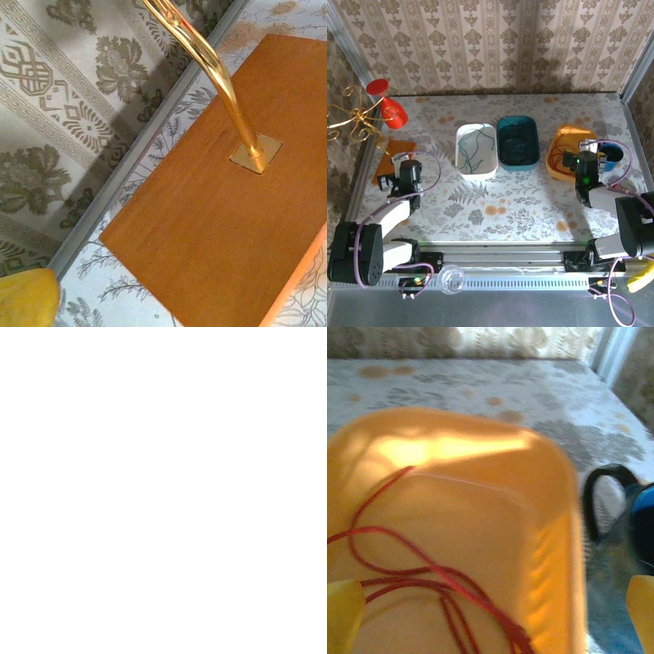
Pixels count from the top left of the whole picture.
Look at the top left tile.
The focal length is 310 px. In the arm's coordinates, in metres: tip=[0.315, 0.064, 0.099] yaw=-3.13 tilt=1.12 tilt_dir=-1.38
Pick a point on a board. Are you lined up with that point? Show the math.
Board: at (289, 192)
Going straight down, the gripper lands at: (258, 321)
Offset right in the image ≈ 0.025 m
Offset up in the image ≈ 0.064 m
Image right, in the arm's axes = (cos(yaw), sin(yaw)) = (cos(-3.13), sin(-3.13)) = (-1.000, -0.012)
Image up, in the arm's axes = (-sin(yaw), cos(yaw)) = (0.012, -1.000)
Move = offset right * image right + offset up * image up = 0.025 * (-1.000, -0.012) + 0.064 * (0.012, -1.000) = (-0.024, -0.064) m
Goal = tip + move = (0.315, 0.064) + (-0.024, -0.064) = (0.291, 0.000) m
Distance to move = sqrt((-0.024)^2 + (-0.064)^2) = 0.068 m
Lined up (within 0.02 m)? 0.068 >= 0.02, so no
